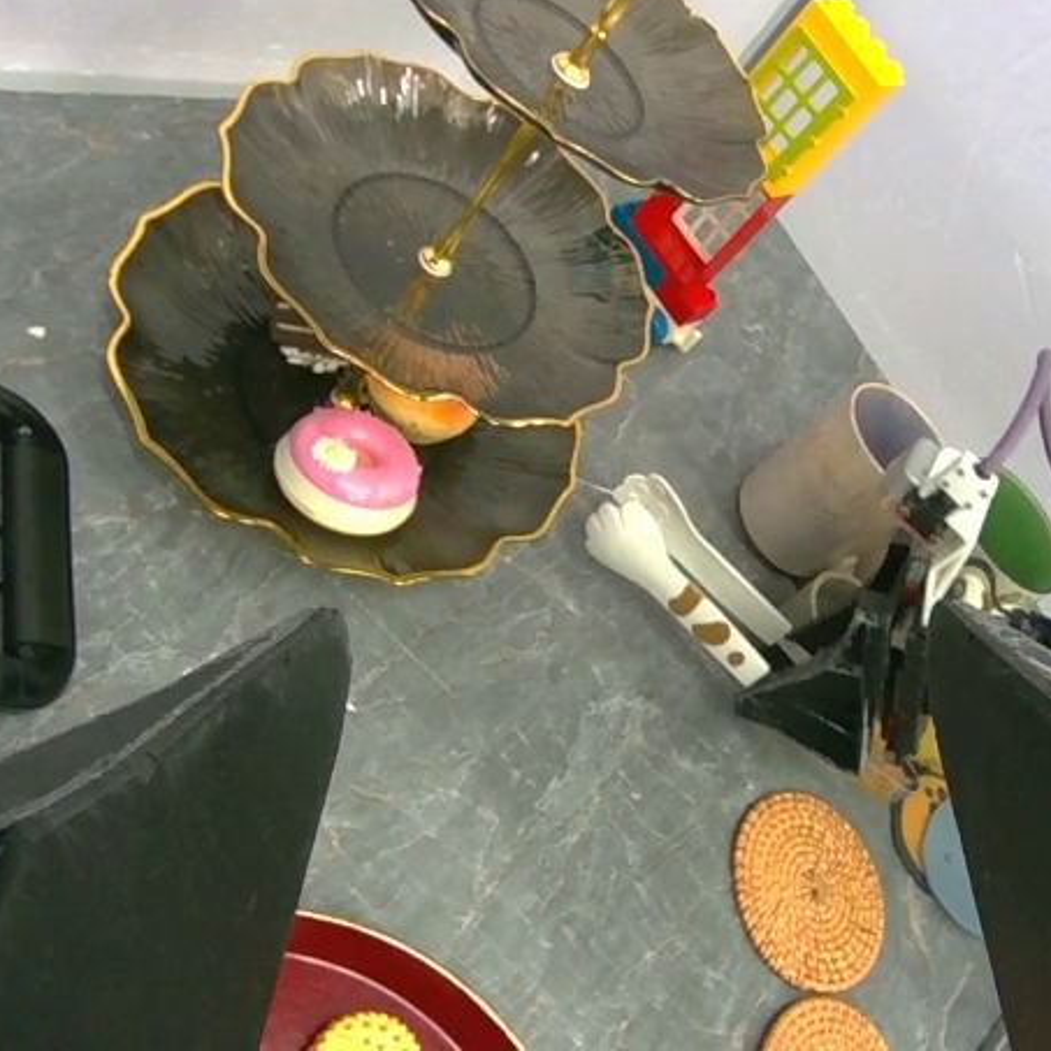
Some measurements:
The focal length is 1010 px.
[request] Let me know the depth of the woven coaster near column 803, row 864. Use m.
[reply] 0.56 metres
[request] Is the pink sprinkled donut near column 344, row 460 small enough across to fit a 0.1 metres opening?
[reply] yep
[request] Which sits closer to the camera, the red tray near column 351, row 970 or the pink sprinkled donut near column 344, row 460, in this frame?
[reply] the red tray
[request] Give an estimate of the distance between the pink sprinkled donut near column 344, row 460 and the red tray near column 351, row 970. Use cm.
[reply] 22 centimetres
